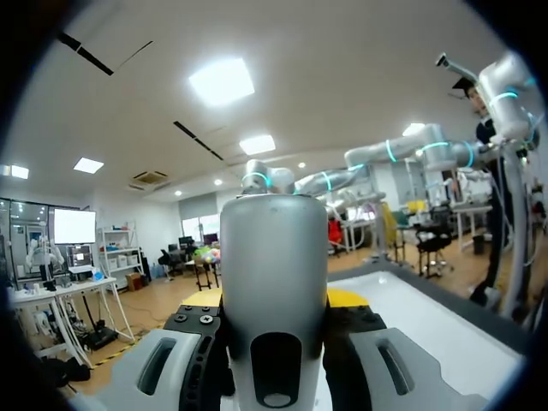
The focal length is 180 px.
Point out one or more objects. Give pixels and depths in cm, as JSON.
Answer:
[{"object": "probe", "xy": [274, 274], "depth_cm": 6.9}]

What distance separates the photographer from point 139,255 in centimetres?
360.1

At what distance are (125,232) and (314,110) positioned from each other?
5.196 m

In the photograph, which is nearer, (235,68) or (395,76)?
(235,68)

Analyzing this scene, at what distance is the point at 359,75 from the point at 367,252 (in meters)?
3.500

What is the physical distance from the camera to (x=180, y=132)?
2.250m

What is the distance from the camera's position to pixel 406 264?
2.107 m

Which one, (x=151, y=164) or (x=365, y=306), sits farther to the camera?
(x=151, y=164)

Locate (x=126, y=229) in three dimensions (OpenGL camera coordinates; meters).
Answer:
(-3.913, -0.465, -3.444)

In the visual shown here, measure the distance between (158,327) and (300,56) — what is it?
11.362 feet

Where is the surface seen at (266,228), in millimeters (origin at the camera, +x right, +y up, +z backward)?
(-5, -6, -71)

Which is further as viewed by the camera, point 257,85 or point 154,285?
point 154,285

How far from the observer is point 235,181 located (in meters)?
5.010

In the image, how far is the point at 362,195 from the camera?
1.920m

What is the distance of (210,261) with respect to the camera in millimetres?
2001

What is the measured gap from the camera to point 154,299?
8.194 ft

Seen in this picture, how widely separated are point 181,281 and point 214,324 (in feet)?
15.629

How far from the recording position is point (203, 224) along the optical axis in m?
5.100
